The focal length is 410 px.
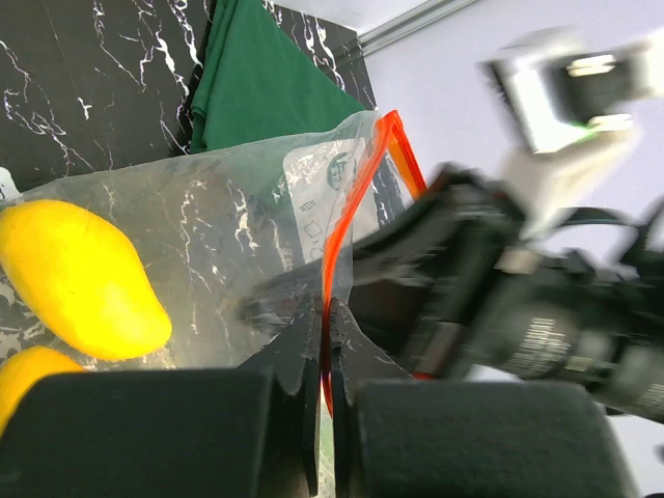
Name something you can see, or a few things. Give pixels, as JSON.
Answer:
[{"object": "red-orange zip strip", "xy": [358, 197]}, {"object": "zip-top bag", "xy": [239, 218]}]

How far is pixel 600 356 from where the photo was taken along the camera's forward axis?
6.50 inches

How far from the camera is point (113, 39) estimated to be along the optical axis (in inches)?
12.87

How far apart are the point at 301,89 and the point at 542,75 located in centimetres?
40.6

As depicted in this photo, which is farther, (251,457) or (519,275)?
(519,275)

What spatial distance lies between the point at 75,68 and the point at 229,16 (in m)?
0.18

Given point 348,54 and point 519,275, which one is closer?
point 519,275

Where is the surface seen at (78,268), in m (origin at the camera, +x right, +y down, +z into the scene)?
(-0.144, 0.009, 0.226)

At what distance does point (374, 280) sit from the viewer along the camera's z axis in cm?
17.5

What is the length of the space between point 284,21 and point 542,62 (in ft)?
1.57

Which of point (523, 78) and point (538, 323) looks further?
point (538, 323)

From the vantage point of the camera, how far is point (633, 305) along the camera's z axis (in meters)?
0.17

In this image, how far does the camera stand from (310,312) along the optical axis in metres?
0.13

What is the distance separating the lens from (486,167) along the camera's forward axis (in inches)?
27.34

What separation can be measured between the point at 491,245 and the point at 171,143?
30.4 cm

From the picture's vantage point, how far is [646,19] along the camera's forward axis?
541 mm

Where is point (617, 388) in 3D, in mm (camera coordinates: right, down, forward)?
(120, 57, 168)

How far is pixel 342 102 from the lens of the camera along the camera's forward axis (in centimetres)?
56.9
